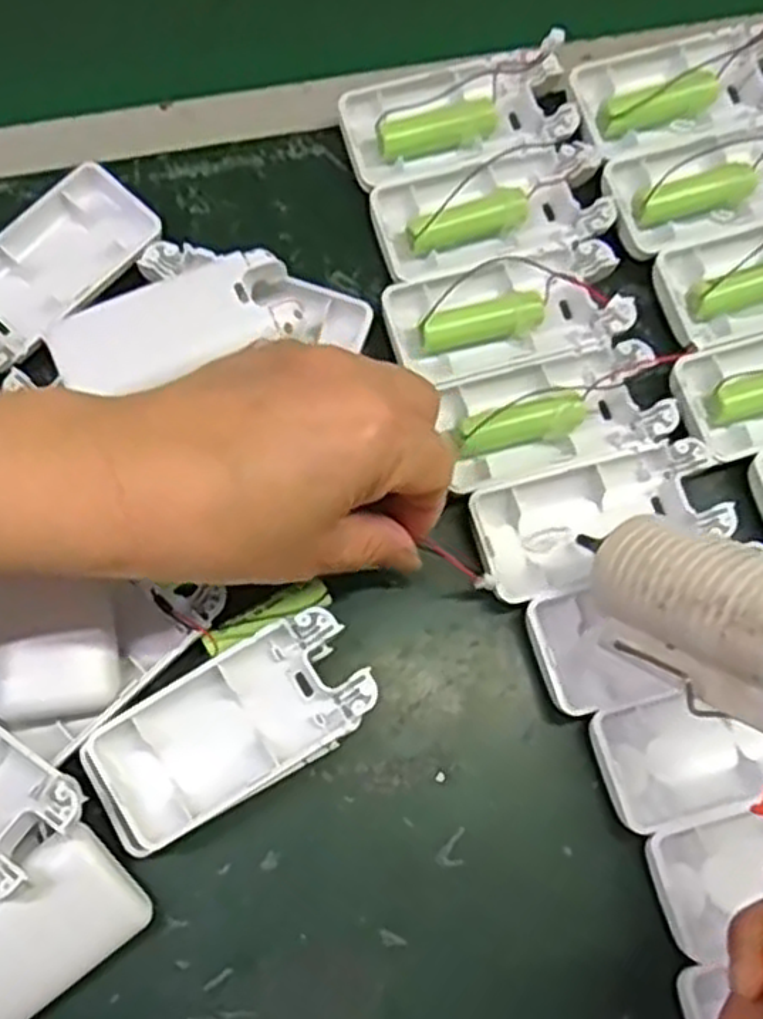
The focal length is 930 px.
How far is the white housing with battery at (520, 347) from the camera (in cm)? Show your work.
Opposite edges: (396, 360), (633, 302)
Physical size ~ 9.8 cm
Size in the image = sqrt((633 - 396)**2 + (360 - 302)**2) = 244 px
Distance = focal length * physical size / size in the image = 930 * 9.8 / 244 = 37.4 cm
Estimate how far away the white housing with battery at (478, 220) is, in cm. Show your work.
Opposite edges: (371, 223), (598, 166)
Physical size ~ 9.7 cm
Size in the image = sqrt((598 - 371)**2 + (223 - 166)**2) = 234 px
Distance = focal length * physical size / size in the image = 930 * 9.7 / 234 = 38.6 cm
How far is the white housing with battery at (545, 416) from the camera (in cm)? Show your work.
Opposite edges: (453, 474), (678, 413)
Physical size ~ 9.1 cm
Size in the image = sqrt((678 - 453)**2 + (474 - 413)**2) = 233 px
Distance = focal length * physical size / size in the image = 930 * 9.1 / 233 = 36.3 cm
